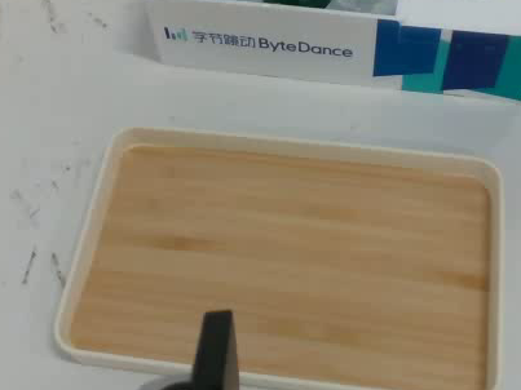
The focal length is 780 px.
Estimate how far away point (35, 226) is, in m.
0.593
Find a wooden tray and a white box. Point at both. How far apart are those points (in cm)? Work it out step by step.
Wooden tray: pixel (285, 270), depth ≈ 56.2 cm
White box: pixel (343, 43), depth ≈ 60.4 cm
Offset in the image plane ≈ 18.0 cm
Depth offset = 60.4 - 56.2 = 4.2 cm
Straight-line distance = √(offset in the image plane² + depth offset²) = √(18.0² + 4.2²) = 18.5 cm
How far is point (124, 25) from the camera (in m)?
0.688
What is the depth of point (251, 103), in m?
0.641
